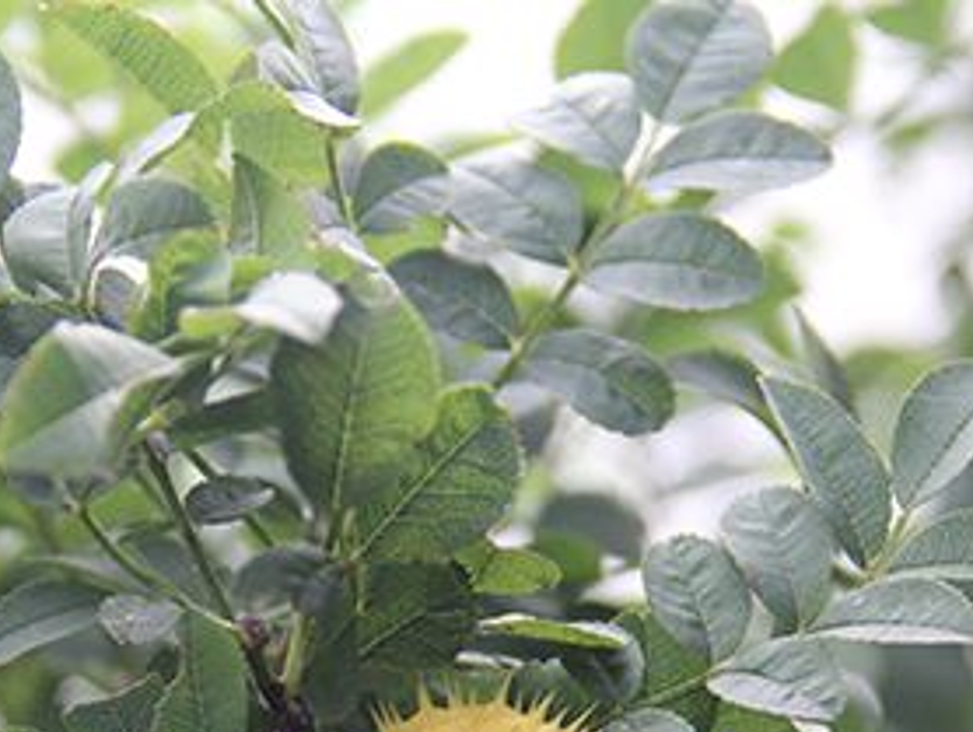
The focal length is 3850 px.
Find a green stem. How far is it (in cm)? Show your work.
Pixel: (579, 260)
Edge pixels: (498, 387), (652, 127)
Size in the image = √((652 - 498)² + (387 - 127)²) = 302 px
Actual size ≈ 3.4 cm
Distance = focal length × actual size / size in the image = 3850 × 3.4 / 302 = 43.3 cm
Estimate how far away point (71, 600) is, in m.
0.418
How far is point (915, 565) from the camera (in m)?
0.405
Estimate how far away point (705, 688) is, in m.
0.403
